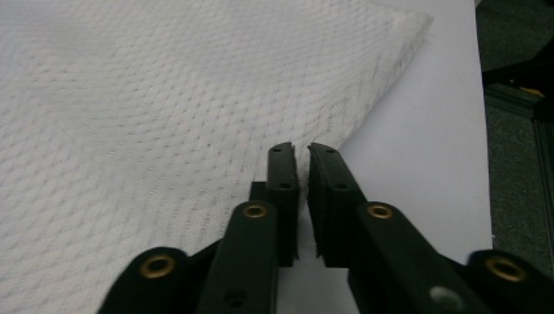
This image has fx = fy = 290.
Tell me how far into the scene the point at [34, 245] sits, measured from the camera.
106 mm.
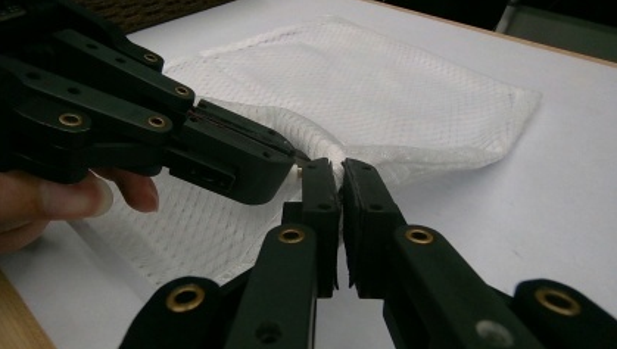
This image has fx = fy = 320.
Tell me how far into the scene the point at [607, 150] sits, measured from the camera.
245 mm.
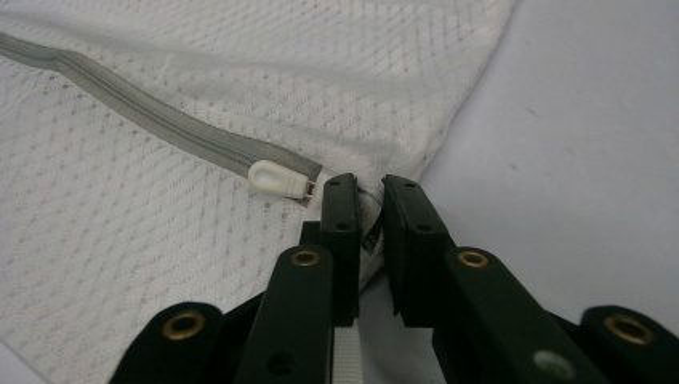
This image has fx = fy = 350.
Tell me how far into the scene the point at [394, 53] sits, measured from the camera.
155 mm.
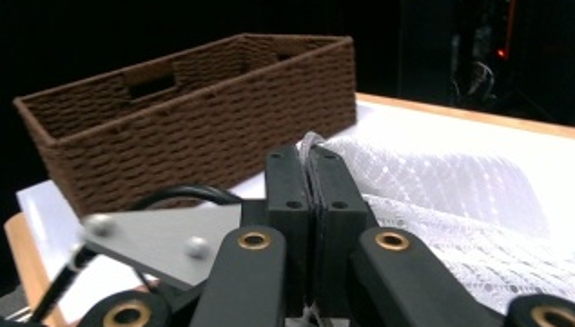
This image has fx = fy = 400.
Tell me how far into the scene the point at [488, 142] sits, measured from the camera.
461 mm.
